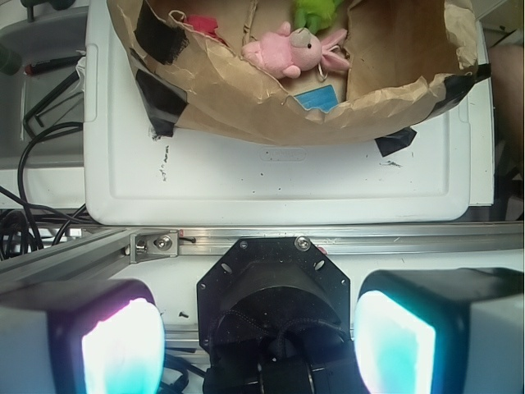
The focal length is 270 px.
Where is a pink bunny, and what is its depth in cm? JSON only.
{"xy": [287, 52], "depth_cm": 25.6}
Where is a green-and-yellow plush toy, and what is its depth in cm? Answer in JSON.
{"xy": [316, 16], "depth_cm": 26.1}
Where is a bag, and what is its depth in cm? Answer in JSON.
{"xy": [411, 49], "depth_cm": 27.1}
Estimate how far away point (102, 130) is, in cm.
29.3
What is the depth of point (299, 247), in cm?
28.6
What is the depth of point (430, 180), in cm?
28.7
